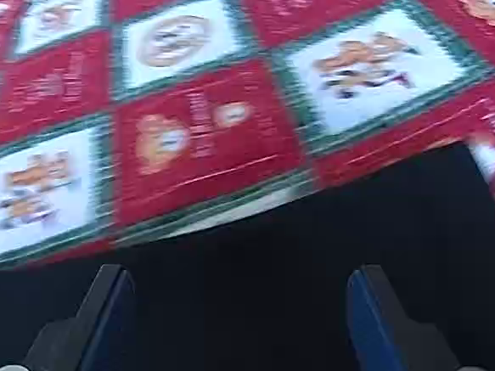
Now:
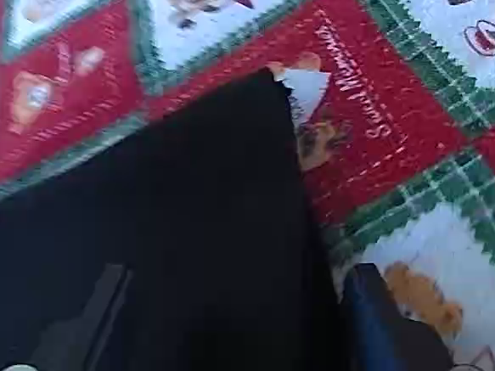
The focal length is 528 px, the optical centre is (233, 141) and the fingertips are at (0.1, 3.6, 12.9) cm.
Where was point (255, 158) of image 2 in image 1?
[463, 218]
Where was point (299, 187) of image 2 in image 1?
out of view
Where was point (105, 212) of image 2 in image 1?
[308, 258]
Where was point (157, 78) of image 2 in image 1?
[319, 141]
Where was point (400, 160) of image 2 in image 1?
out of view
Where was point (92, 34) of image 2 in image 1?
[231, 89]
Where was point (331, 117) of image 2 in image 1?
out of view
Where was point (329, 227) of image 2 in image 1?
out of view
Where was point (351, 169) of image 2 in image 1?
out of view
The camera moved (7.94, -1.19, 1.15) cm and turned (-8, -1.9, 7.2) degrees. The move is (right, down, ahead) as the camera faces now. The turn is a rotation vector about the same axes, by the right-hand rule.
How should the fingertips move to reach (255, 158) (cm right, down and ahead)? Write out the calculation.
Match in image 1: (463, 218)
Lens distortion: too large to triangulate
Depth ≈ 16.6 cm
Right of the camera = (x - centre x) × depth / focal length = (255 - 233) × 16.6 / 528 = 0.7 cm
Down from the camera = (y - centre y) × depth / focal length = (158 - 141) × 16.6 / 528 = 0.5 cm
From the fingertips = (right, down, depth) - fingertips = (0.7, 0.5, 16.6) - (0.1, 3.6, 12.9) = (0.6, -3.1, 3.7) cm
Is that point where the fingertips would close? no
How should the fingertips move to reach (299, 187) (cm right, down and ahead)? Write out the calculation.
Match in image 1: out of view, so can't triangulate
Depth ≈ 15.3 cm
Right of the camera = (x - centre x) × depth / focal length = (299 - 233) × 15.3 / 528 = 1.9 cm
Down from the camera = (y - centre y) × depth / focal length = (187 - 141) × 15.3 / 528 = 1.3 cm
From the fingertips = (right, down, depth) - fingertips = (1.9, 1.3, 15.3) - (0.1, 3.6, 12.9) = (1.8, -2.3, 2.4) cm
Is that point where the fingertips would close? no
